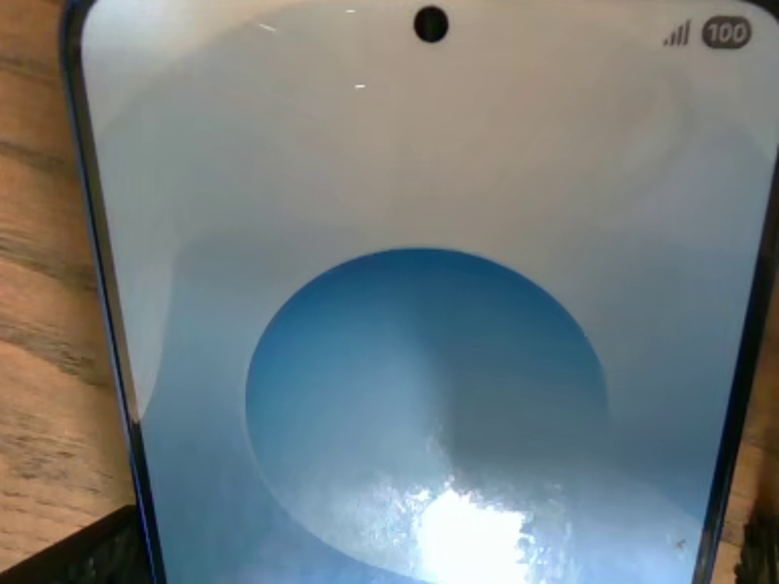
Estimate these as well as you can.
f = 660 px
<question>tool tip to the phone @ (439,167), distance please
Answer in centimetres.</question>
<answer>5.6</answer>
